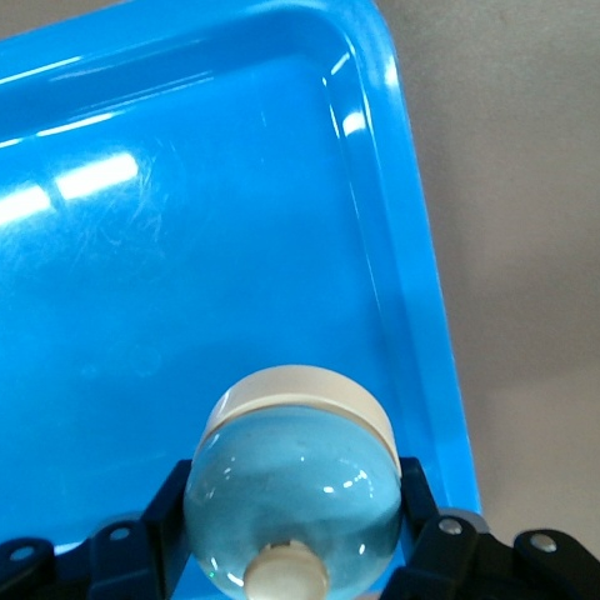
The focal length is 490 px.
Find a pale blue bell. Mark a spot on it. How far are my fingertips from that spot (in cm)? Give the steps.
Where the fingertips would meet: pixel (297, 478), depth ≈ 16.4 cm
Pale blue bell: pixel (293, 494), depth ≈ 11.1 cm
Forward = object depth - fingertip depth = 11.1 - 16.4 = -5.3 cm
Right of the fingertips ≈ 0.3 cm
Down from the fingertips ≈ -1.6 cm
Straight-line distance = √(forward² + right² + down²) = √((-5.3)² + 0.3² + (-1.6)²) = 5.5 cm
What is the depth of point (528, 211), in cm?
20.4
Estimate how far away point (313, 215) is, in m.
0.203
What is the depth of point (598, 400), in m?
0.230
